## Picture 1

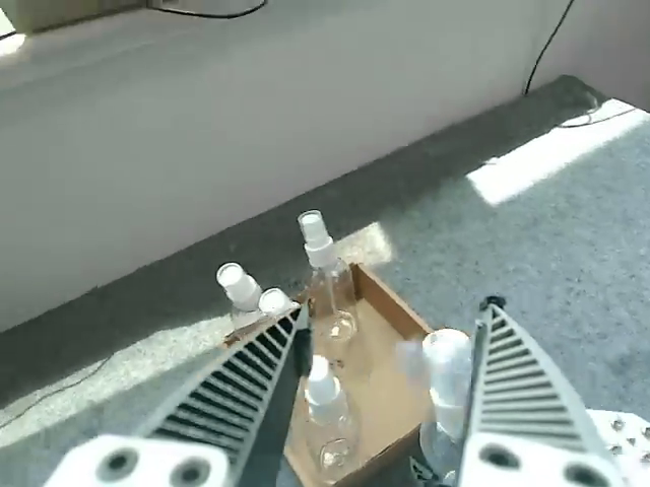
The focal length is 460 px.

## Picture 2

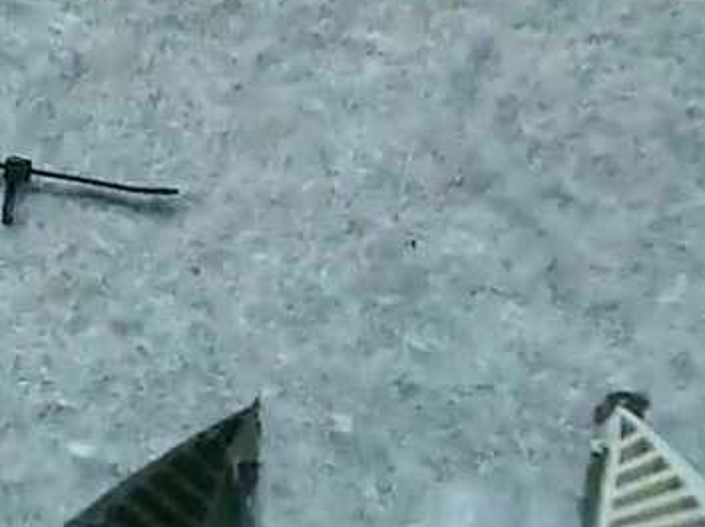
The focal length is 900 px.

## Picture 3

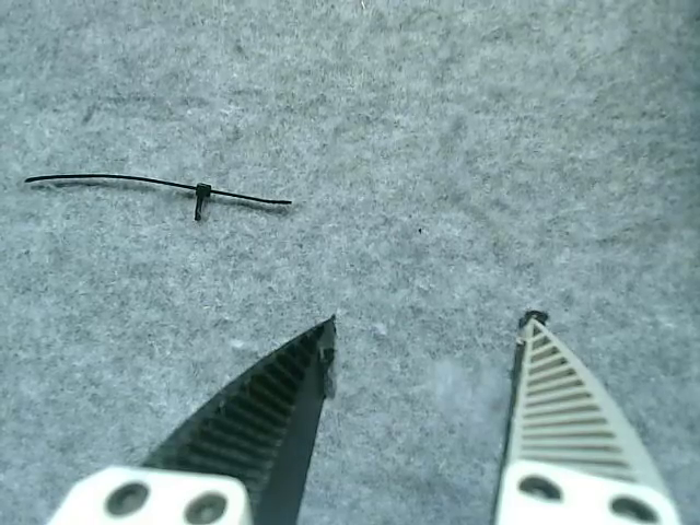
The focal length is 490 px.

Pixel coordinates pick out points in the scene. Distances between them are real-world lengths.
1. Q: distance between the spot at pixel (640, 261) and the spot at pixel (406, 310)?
7.9 centimeters
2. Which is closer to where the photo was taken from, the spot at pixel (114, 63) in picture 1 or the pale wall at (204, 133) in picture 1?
the spot at pixel (114, 63) in picture 1
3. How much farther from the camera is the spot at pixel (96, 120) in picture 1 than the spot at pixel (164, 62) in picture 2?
22.5 centimeters
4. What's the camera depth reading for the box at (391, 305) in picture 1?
41.8 centimeters
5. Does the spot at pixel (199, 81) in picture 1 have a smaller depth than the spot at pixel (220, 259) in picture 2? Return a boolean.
false
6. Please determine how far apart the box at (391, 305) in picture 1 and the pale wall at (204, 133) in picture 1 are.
25.7 centimeters
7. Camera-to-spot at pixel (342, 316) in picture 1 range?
42.1 centimeters
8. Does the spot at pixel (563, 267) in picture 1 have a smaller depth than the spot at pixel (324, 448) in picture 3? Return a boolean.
false
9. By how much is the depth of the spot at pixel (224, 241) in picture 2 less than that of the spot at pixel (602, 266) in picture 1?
27.6 centimeters
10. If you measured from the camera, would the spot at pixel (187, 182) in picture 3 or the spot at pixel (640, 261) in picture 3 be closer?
the spot at pixel (640, 261) in picture 3
